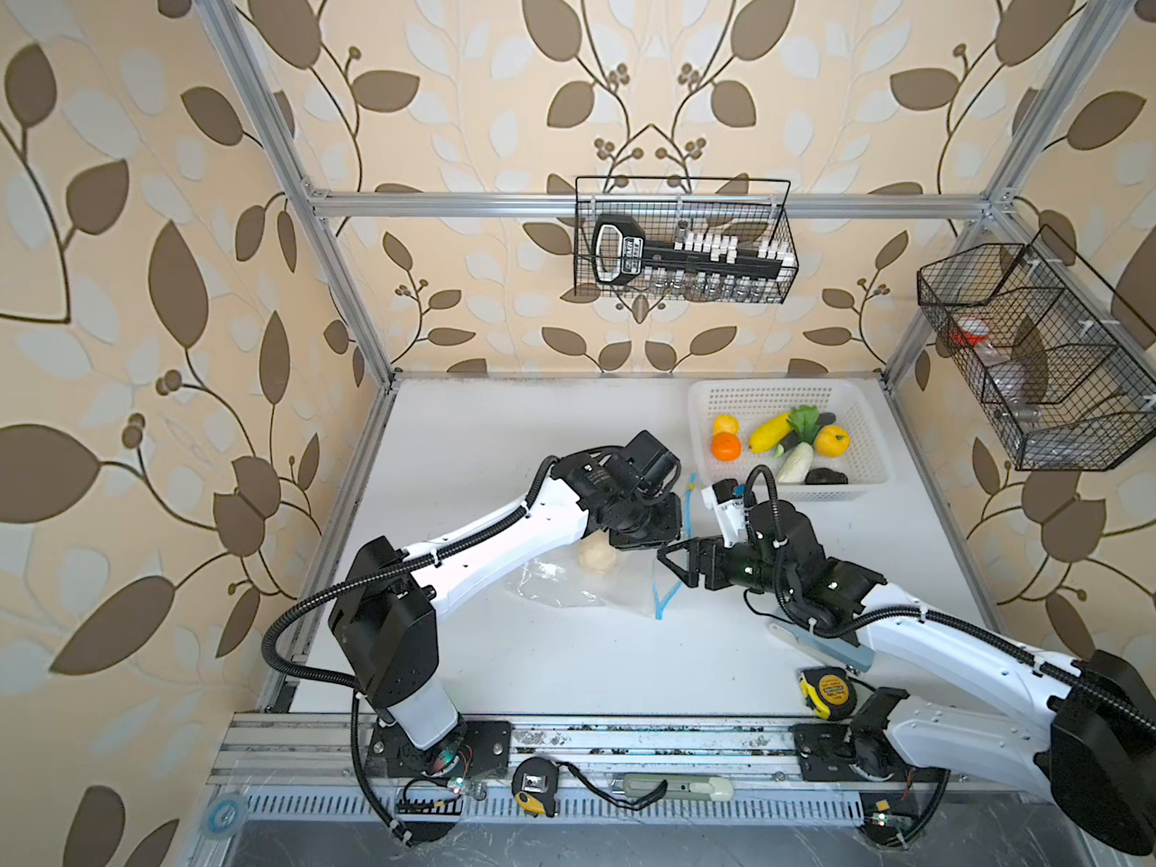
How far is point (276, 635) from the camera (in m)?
0.412
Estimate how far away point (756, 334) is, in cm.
118.1
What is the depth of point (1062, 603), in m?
0.811
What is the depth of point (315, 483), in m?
0.992
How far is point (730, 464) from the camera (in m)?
1.071
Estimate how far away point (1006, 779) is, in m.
0.519
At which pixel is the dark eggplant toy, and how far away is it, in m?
(818, 475), 0.990 m
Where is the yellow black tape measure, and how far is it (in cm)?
(828, 691), 77.8 cm
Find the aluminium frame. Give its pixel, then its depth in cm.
(1141, 361), 66.9 cm
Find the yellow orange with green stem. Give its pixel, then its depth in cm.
(833, 441), 104.2 cm
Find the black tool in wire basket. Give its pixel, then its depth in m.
(618, 263), 0.876 m
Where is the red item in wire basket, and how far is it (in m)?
(973, 331), 0.823 m
